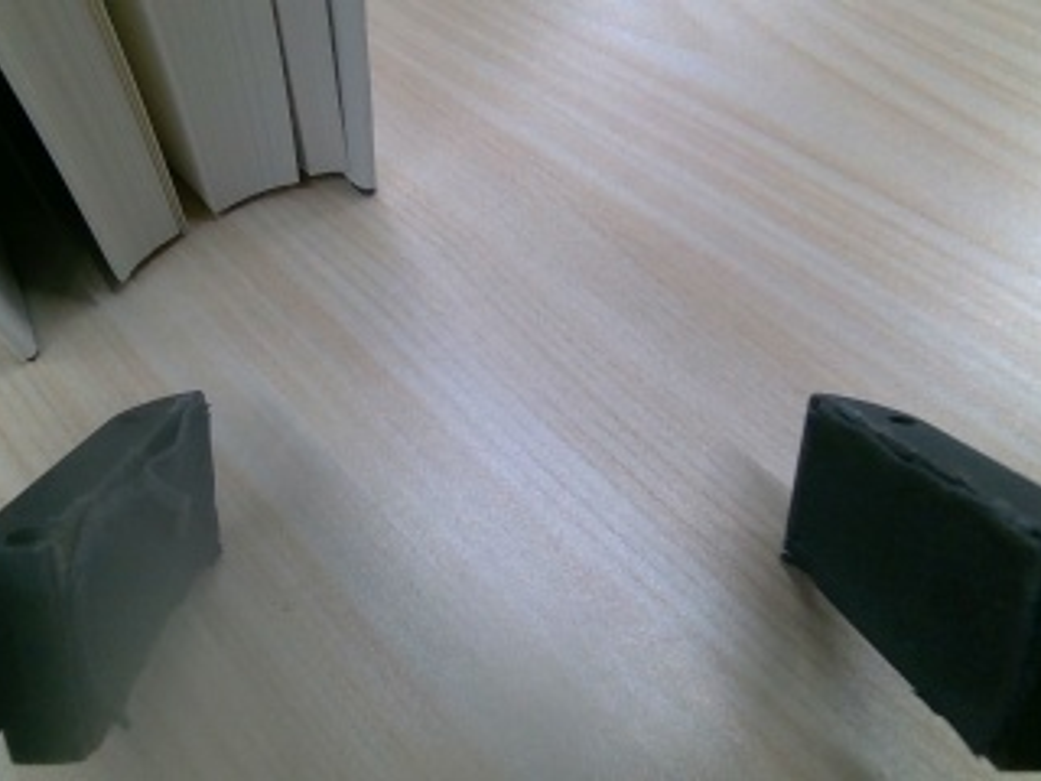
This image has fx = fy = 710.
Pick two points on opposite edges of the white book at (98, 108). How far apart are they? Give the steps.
Physical size ≈ 1.5 cm
Opposite edges: (43, 140), (134, 89)
Size in the image = sqrt((134 - 43)^2 + (140 - 89)^2) = 104 px
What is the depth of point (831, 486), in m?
0.081
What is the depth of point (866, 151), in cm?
13.9
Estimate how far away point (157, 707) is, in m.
0.093
